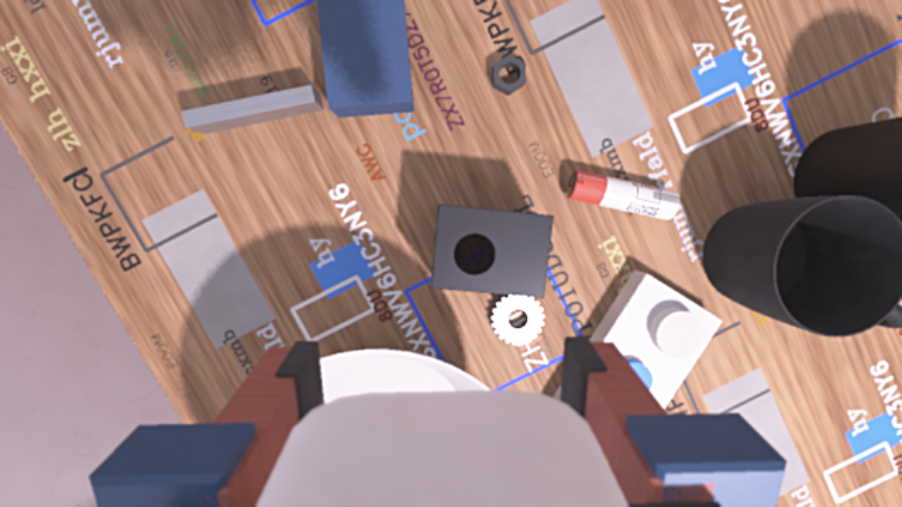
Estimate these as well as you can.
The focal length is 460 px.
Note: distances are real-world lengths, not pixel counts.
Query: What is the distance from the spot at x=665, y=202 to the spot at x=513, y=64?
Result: 125 mm.
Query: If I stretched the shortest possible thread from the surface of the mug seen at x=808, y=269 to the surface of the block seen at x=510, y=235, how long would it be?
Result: 111 mm.
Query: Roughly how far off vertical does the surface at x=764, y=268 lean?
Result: 0 degrees.
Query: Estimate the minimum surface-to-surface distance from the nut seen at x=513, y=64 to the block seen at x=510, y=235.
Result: 71 mm.
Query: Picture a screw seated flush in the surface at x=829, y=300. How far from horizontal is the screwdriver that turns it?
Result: 3 degrees.
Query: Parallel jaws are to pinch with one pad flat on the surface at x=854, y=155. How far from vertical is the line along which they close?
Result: 90 degrees.
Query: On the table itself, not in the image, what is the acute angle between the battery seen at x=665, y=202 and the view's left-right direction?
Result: 12 degrees.
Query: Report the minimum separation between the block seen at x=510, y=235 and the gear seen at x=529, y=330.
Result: 6 mm.
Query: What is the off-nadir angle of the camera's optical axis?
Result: 6 degrees.
